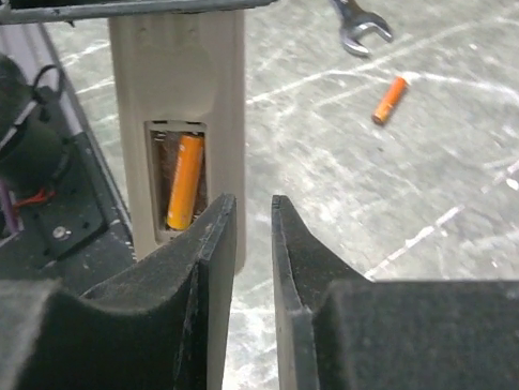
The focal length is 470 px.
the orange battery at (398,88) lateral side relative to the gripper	right
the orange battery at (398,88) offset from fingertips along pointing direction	7.9 in
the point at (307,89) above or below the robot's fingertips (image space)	above
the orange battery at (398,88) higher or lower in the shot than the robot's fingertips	higher
